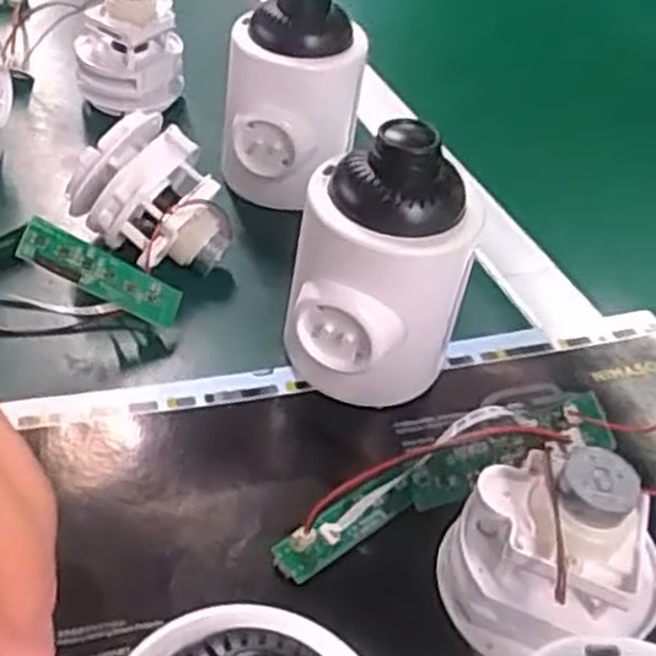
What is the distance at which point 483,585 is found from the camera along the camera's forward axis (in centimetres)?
30.2

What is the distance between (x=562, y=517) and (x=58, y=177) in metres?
0.37

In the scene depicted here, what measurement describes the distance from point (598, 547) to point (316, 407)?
157 mm

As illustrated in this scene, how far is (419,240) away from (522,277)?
0.16 metres

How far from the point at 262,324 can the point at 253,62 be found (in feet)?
0.46

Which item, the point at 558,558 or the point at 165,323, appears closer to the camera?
the point at 558,558

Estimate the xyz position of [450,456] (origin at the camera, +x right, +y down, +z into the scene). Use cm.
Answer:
(4.9, 5.2, 35.3)

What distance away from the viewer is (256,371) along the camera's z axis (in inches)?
15.84

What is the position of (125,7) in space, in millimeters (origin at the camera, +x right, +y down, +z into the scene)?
(-127, -201, 514)

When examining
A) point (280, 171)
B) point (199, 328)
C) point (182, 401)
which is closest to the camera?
point (182, 401)

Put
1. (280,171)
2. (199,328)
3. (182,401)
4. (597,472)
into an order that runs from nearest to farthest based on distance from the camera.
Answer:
1. (597,472)
2. (182,401)
3. (199,328)
4. (280,171)

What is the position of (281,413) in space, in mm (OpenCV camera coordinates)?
(-22, 40, 400)

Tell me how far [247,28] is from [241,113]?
0.153 ft

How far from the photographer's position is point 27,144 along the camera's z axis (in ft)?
1.73

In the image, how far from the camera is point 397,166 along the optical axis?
0.34 m

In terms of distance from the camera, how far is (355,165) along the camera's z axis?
0.35 meters

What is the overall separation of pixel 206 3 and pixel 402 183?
48.8cm

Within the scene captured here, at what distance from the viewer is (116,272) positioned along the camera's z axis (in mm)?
390

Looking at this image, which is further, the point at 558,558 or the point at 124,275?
the point at 124,275

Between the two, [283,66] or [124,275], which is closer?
[124,275]

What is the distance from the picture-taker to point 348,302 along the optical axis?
0.35 meters

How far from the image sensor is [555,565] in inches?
11.05

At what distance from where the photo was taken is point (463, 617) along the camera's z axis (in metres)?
0.32
